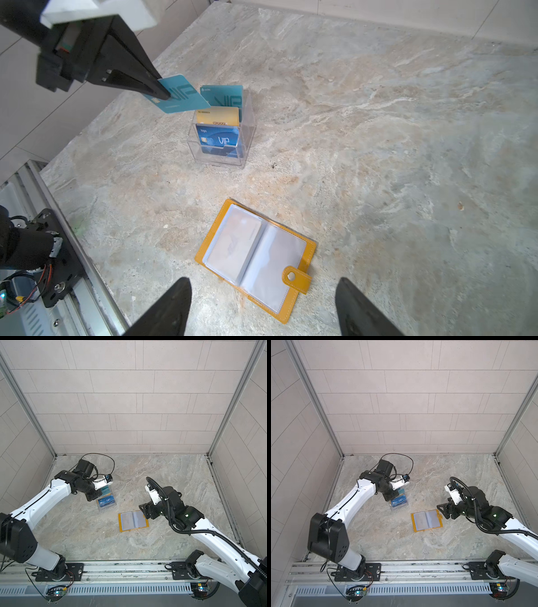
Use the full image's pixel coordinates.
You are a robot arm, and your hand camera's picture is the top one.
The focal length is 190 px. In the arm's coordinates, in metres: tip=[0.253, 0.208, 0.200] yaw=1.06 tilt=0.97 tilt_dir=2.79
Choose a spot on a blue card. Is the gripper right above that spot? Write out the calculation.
Blue card: pixel (218, 139)
Going straight down, the gripper lands at: (288, 288)
Offset right in the image ≈ -0.108 m
Offset up in the image ≈ 0.227 m
Image right, in the arm's axes = (cos(yaw), sin(yaw)) = (cos(1.06), sin(1.06)) = (0.489, 0.872)
Image up, in the arm's axes = (-sin(yaw), cos(yaw)) = (-0.872, 0.489)
Move = offset right × image right + offset up × image up = -0.108 × (0.489, 0.872) + 0.227 × (-0.872, 0.489) = (-0.251, 0.017) m
Target = tip + move = (0.253, 0.208) + (-0.251, 0.017) = (0.002, 0.225) m
Distance to move = √((-0.251)² + 0.017²) = 0.252 m
Lined up (within 0.02 m)? 0.252 ≥ 0.02, so no
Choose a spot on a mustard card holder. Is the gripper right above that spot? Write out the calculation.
Mustard card holder: pixel (255, 262)
Going straight down, the gripper lands at: (288, 288)
Offset right in the image ≈ -0.045 m
Offset up in the image ≈ 0.032 m
Image right, in the arm's axes = (cos(yaw), sin(yaw)) = (cos(1.06), sin(1.06)) = (0.489, 0.872)
Image up, in the arm's axes = (-sin(yaw), cos(yaw)) = (-0.872, 0.489)
Move = offset right × image right + offset up × image up = -0.045 × (0.489, 0.872) + 0.032 × (-0.872, 0.489) = (-0.050, -0.024) m
Target = tip + move = (0.253, 0.208) + (-0.050, -0.024) = (0.203, 0.184) m
Distance to move = √((-0.050)² + (-0.024)²) = 0.055 m
Lined up (within 0.02 m)? 0.055 ≥ 0.02, so no
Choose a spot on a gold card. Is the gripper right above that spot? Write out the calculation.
Gold card: pixel (218, 115)
Going straight down, the gripper lands at: (288, 288)
Offset right in the image ≈ -0.102 m
Offset up in the image ≈ 0.259 m
Image right, in the arm's axes = (cos(yaw), sin(yaw)) = (cos(1.06), sin(1.06)) = (0.489, 0.872)
Image up, in the arm's axes = (-sin(yaw), cos(yaw)) = (-0.872, 0.489)
Move = offset right × image right + offset up × image up = -0.102 × (0.489, 0.872) + 0.259 × (-0.872, 0.489) = (-0.276, 0.038) m
Target = tip + move = (0.253, 0.208) + (-0.276, 0.038) = (-0.023, 0.246) m
Distance to move = √((-0.276)² + 0.038²) = 0.279 m
Lined up (within 0.02 m)? 0.279 ≥ 0.02, so no
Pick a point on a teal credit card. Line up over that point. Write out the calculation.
Teal credit card: pixel (186, 98)
Going straight down, the gripper lands at: (288, 288)
Offset right in the image ≈ -0.104 m
Offset up in the image ≈ 0.206 m
Image right, in the arm's axes = (cos(yaw), sin(yaw)) = (cos(1.06), sin(1.06)) = (0.489, 0.872)
Image up, in the arm's axes = (-sin(yaw), cos(yaw)) = (-0.872, 0.489)
Move = offset right × image right + offset up × image up = -0.104 × (0.489, 0.872) + 0.206 × (-0.872, 0.489) = (-0.230, 0.010) m
Target = tip + move = (0.253, 0.208) + (-0.230, 0.010) = (0.023, 0.218) m
Distance to move = √((-0.230)² + 0.010²) = 0.230 m
Lined up before moving (within 0.02 m)? 0.230 ≥ 0.02, so no
